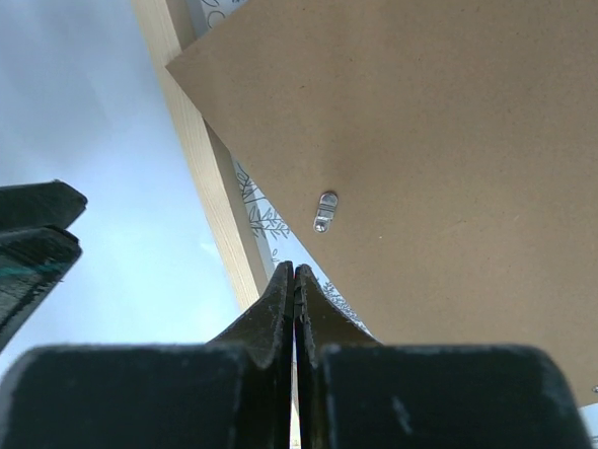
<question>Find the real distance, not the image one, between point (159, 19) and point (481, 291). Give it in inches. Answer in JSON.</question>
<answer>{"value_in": 8.2}</answer>
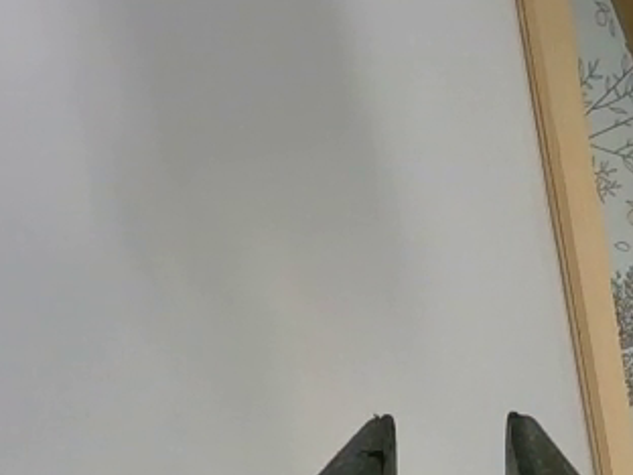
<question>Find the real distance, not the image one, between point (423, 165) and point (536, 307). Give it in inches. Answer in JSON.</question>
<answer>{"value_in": 3.0}</answer>
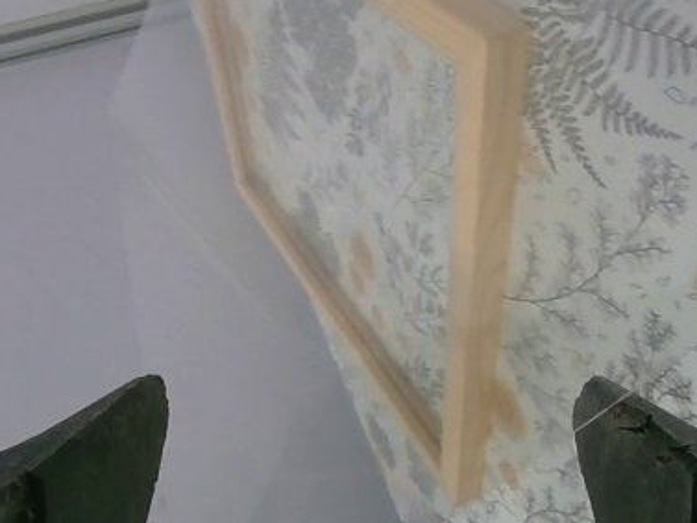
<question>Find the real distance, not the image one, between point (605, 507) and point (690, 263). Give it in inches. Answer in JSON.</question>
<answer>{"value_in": 5.2}</answer>
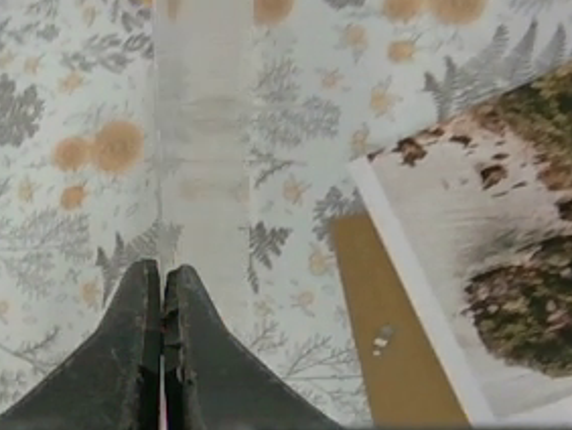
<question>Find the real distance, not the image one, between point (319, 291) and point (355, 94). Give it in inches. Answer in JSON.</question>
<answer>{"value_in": 6.0}</answer>
